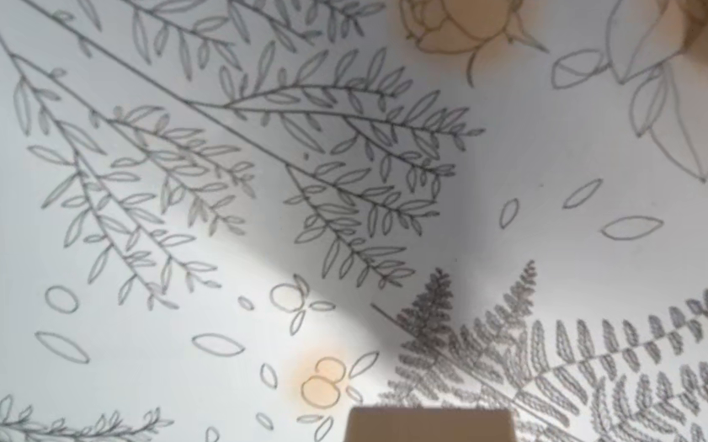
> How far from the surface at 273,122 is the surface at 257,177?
approx. 0.4 inches
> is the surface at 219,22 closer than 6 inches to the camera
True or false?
true
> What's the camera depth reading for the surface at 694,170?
approx. 4.2 inches
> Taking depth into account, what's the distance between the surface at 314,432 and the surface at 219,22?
approx. 3.5 inches
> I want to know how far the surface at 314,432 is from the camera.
approx. 5.4 inches
